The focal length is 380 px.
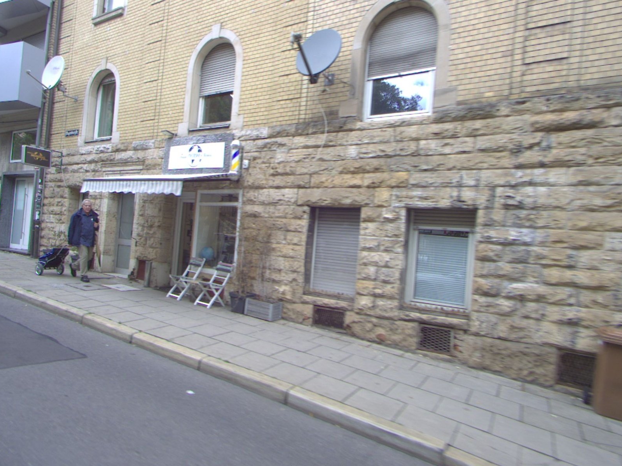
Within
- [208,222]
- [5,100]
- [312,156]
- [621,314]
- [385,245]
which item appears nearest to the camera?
[621,314]

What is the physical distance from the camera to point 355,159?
6.43m

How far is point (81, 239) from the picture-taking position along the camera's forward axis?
8.30m

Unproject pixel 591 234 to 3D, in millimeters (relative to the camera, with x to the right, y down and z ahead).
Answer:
(3458, 23, 4858)

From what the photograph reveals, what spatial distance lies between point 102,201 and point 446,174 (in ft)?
27.6

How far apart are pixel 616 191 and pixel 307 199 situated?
4.25 meters

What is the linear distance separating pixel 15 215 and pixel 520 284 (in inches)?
577

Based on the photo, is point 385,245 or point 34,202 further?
point 34,202

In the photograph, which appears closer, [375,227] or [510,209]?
[510,209]

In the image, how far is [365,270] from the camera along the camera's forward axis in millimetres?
6203

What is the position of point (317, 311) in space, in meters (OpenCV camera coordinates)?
(0.10, 1.31, 6.63)

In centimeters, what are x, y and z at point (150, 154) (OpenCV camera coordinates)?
(-377, -177, 894)

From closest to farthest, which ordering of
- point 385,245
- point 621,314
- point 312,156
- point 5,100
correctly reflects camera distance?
1. point 621,314
2. point 385,245
3. point 312,156
4. point 5,100

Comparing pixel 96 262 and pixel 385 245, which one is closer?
pixel 385 245

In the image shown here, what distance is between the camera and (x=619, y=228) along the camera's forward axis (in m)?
4.73

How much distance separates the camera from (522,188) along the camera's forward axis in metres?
5.25

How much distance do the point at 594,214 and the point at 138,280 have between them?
869 cm

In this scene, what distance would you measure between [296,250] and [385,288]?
5.76ft

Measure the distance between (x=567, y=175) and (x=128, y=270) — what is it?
903 centimetres

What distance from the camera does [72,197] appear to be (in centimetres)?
1072

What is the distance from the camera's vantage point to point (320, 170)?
6719mm

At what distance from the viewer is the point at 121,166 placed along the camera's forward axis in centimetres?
943

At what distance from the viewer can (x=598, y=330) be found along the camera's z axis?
4756 millimetres
